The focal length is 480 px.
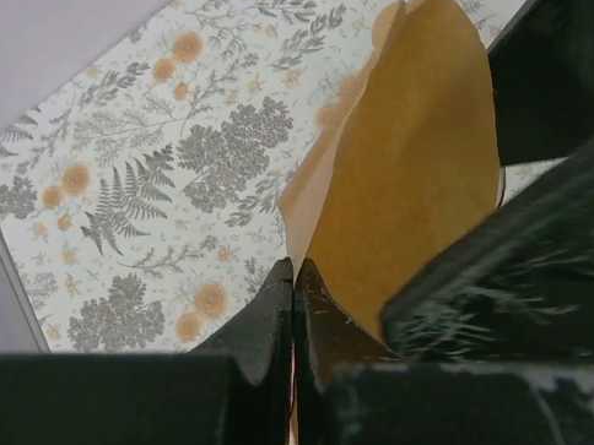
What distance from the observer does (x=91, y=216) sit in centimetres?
59.0

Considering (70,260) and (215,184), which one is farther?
(70,260)

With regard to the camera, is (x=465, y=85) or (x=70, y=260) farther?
(x=70, y=260)

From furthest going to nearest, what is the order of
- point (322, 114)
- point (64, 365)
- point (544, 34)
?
1. point (322, 114)
2. point (544, 34)
3. point (64, 365)

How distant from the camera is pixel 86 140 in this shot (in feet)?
1.978

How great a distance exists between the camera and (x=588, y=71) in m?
0.142

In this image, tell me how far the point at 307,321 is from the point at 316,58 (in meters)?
0.482

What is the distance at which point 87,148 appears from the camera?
1.972 feet

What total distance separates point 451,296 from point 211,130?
19.79 inches

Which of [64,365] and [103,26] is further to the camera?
[103,26]

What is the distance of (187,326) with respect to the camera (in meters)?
0.543

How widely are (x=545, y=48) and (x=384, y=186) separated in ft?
0.209

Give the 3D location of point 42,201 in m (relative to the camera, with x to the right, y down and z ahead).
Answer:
(-0.325, -0.027, 0.612)

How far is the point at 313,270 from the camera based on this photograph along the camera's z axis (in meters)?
0.131

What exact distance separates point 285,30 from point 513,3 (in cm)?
24.4

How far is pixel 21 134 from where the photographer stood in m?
0.632

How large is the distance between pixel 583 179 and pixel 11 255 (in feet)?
2.246

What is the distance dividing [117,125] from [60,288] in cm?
21.3

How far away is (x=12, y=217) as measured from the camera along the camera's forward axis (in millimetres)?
622

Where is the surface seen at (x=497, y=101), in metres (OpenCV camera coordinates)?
(0.065, -0.040, 0.154)

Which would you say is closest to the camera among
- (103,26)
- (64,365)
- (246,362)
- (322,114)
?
(64,365)

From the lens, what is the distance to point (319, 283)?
0.121 meters

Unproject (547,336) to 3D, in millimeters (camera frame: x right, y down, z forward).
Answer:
(44, 20, 85)
